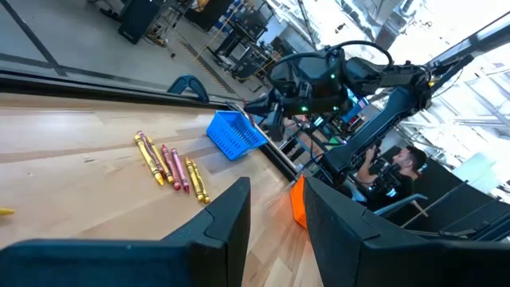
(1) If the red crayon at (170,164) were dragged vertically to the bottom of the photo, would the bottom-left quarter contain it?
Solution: yes
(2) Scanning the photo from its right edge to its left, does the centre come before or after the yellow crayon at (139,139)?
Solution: before
